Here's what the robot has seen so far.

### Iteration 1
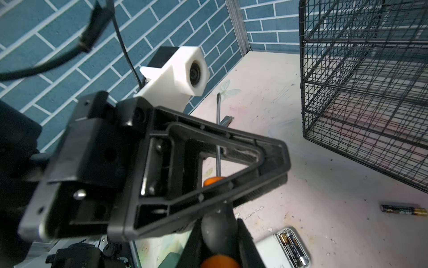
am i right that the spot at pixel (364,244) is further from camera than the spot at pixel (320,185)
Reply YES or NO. NO.
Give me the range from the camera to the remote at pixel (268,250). 251 millimetres.
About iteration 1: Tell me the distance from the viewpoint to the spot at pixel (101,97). 82 millimetres.

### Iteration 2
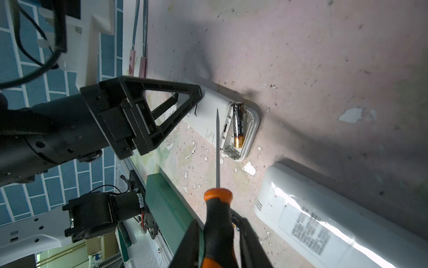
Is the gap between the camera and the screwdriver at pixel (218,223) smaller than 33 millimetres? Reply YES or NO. NO.
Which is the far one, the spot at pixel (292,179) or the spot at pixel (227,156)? The spot at pixel (227,156).
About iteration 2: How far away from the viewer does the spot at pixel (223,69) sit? 177 millimetres.
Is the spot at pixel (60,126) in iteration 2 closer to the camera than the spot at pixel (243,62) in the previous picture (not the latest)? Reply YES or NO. YES.
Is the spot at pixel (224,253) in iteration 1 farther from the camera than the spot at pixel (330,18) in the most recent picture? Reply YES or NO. NO.
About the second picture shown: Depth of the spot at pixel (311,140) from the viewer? 120 millimetres.
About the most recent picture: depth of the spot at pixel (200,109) 192 millimetres.
